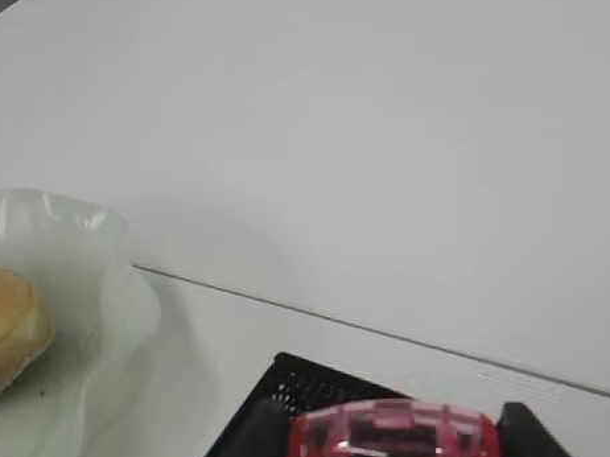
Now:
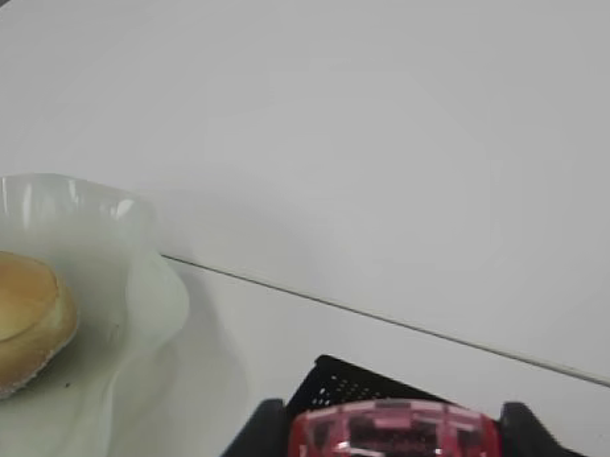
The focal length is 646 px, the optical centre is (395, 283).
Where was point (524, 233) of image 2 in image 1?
[484, 240]
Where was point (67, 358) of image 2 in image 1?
[42, 367]
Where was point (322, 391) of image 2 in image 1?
[282, 387]
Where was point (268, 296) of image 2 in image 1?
[239, 304]
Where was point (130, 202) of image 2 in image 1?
[103, 214]
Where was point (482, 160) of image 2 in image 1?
[445, 171]
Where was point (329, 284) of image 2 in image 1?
[297, 291]
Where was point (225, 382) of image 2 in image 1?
[196, 387]
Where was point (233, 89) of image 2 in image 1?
[206, 104]
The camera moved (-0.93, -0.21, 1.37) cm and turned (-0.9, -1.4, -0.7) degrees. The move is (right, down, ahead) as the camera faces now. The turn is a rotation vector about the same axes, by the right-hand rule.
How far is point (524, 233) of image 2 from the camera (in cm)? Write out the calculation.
In image 1: (484, 240)
Lens distortion: small
Without the rotation = (484, 240) rotated by (0.9, 1.4, 0.7) degrees = (501, 231)
Shift in x = 501 - 524 = -23 px
Pixels from centre = 501 - 395 = 106 px
Depth = (focal length * move right - pixels from centre * move ahead) / shift = (646 * (-0.93) - 106 * 1.37) / (-23) = (-600.78 - 145.22) / (-23) = -746 / (-23) = 32.4 cm
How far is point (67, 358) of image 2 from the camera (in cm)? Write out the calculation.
In image 1: (42, 367)
Lens distortion: small
Without the rotation = (42, 367) rotated by (0.9, 1.4, 0.7) degrees = (62, 352)
Shift in y = 352 - 358 = -6 px, too small to triangulate
Depth: about 31.5 cm
